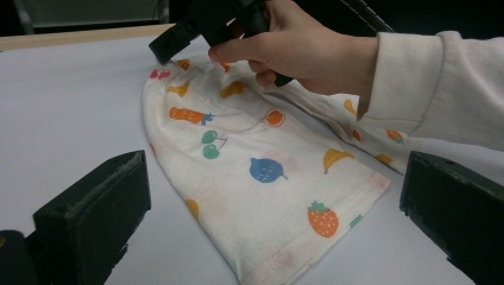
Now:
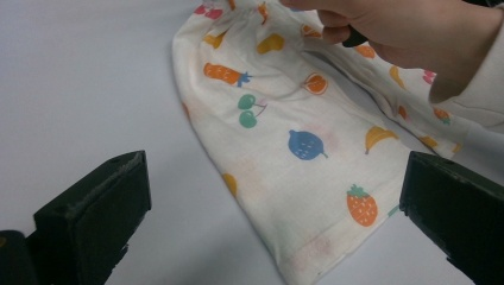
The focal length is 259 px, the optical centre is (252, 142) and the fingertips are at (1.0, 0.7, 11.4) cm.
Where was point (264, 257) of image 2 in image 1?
[226, 273]
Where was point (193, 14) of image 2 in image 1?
[149, 78]
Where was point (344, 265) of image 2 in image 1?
[308, 276]
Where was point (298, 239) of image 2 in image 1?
[260, 254]
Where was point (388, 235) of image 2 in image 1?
[351, 245]
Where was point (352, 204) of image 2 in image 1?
[313, 218]
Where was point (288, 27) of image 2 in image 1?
[247, 75]
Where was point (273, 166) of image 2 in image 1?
[235, 190]
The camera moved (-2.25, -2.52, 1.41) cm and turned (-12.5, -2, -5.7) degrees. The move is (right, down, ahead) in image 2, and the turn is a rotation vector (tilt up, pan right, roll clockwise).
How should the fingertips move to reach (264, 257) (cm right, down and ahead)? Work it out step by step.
In image 1: (226, 273)
Lens distortion: small
With the camera's turn undone = (226, 273) rotated by (12.5, 2, 5.7) degrees = (228, 205)
Parallax in y = 205 − 257 = -52 px
Pixels from centre = 205 − 142 = 63 px
Depth = (focal length × move down − pixels from centre × move ahead) / parallax = (259 × (-2.52) − 63 × 1.41) / (-52) = (-652.68 − 88.83) / (-52) = -741.51 / (-52) = 14.3 cm
Right of the camera = (x − centre x) × depth / focal length = (264 − 252) × 14.3 / 259 = 0.7 cm
Down from the camera = (y − centre y) × depth / focal length = (257 − 142) × 14.3 / 259 = 6.3 cm
From the fingertips = (right, down, depth) − fingertips = (0.7, 6.3, 14.3) − (1.0, 0.7, 11.4) = (-0.3, 5.6, 2.9) cm
Between the fingers? no
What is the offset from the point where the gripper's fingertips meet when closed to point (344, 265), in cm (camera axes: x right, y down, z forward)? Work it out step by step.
In image 1: (308, 276)
Lens distortion: small
With the camera's turn undone = (308, 276) rotated by (12.5, 2, 5.7) degrees = (303, 216)
Parallax in y = 216 − 265 = -49 px
Pixels from centre = 216 − 142 = 74 px
Depth = (focal length × move down − pixels from centre × move ahead) / parallax = (259 × (-2.52) − 74 × 1.41) / (-49) = (-652.68 − 104.34) / (-49) = -757.02 / (-49) = 15.4 cm
Right of the camera = (x − centre x) × depth / focal length = (344 − 252) × 15.4 / 259 = 5.5 cm
Down from the camera = (y − centre y) × depth / focal length = (265 − 142) × 15.4 / 259 = 7.3 cm
From the fingertips = (right, down, depth) − fingertips = (5.5, 7.3, 15.4) − (1.0, 0.7, 11.4) = (4.5, 6.6, 4.0) cm
Between the fingers? no
